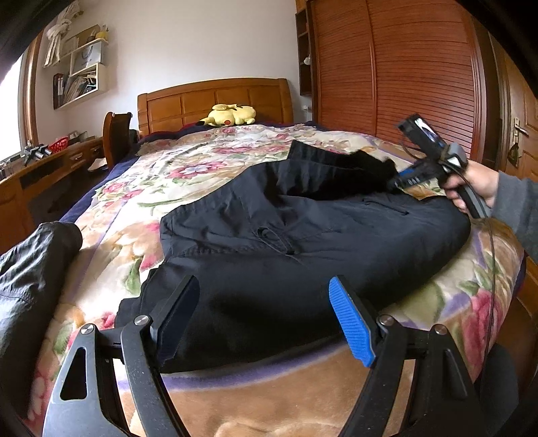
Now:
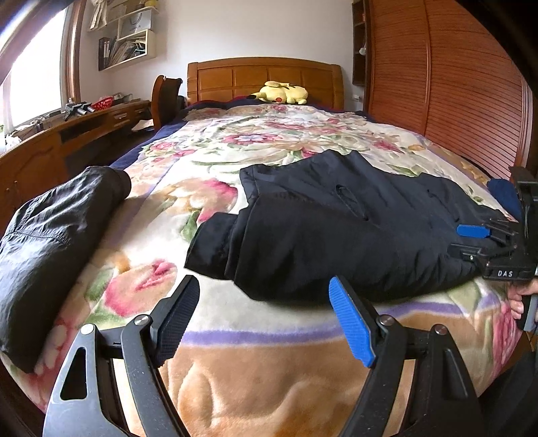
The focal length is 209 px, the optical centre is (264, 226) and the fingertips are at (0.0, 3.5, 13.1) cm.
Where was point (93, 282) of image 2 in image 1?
[57, 337]
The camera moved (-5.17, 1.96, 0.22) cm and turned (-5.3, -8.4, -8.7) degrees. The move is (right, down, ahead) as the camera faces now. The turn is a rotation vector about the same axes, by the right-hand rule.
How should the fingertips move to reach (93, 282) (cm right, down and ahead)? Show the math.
In image 1: (57, 337)
Lens distortion: too large to triangulate
Depth by eye ≈ 16.9 cm
Right of the camera ≈ -19.2 cm
Down from the camera ≈ 6.3 cm
Offset = (right, down, depth) - fingertips = (-19.2, 6.3, 16.9) - (0.0, 3.5, 13.1) = (-19.2, 2.8, 3.8) cm
Would the fingertips close on that exact spot? no
